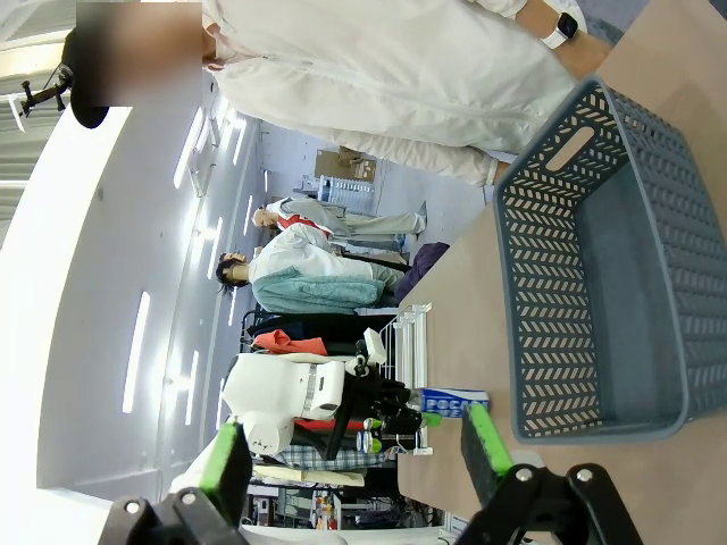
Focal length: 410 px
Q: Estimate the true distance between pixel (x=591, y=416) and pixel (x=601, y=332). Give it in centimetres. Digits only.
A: 10.1
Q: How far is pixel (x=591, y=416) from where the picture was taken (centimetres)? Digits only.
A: 40.8
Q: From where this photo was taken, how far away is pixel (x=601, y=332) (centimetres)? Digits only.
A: 43.5
